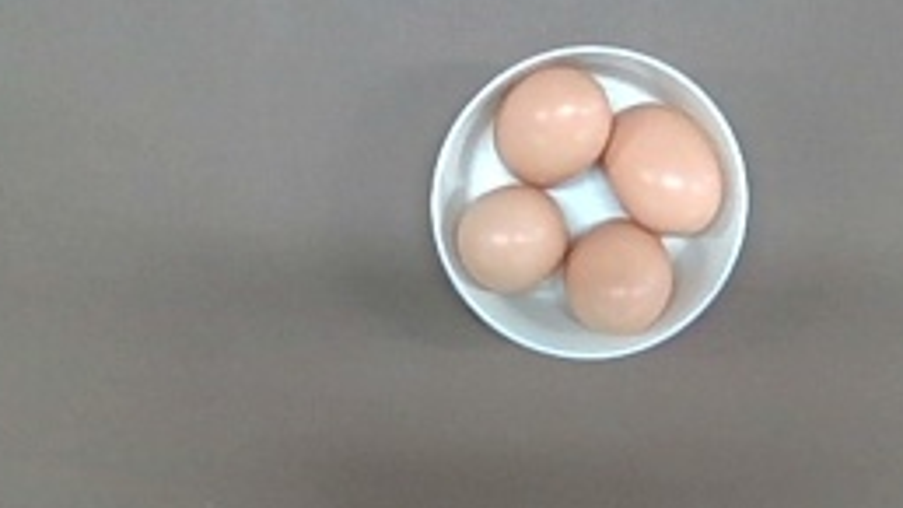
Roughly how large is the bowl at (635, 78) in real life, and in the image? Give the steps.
Real span ≈ 12.4 cm
Edges: (432, 203), (747, 203)
Span in pixels = 747 − 432 = 315 px
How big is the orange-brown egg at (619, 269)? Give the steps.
Real span ≈ 4.3 cm
Edges: (619, 222), (619, 334)
Span in pixels = 334 − 222 = 112 px
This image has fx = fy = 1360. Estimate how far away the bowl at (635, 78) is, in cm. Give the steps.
Depth = focal length × real span / span in pixels = 1360 × 12.4 / 315 = 53.5 cm
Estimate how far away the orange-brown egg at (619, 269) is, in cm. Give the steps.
Depth = focal length × real span / span in pixels = 1360 × 4.3 / 112 = 52.2 cm
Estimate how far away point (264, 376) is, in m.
0.59
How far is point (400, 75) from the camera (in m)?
0.56
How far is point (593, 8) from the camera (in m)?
0.55
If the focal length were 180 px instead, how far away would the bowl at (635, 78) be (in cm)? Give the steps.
Depth = focal length × real span / span in pixels = 180 × 12.4 / 315 = 7.1 cm
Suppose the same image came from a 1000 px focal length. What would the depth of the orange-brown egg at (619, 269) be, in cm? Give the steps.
Depth = focal length × real span / span in pixels = 1000 × 4.3 / 112 = 38.4 cm
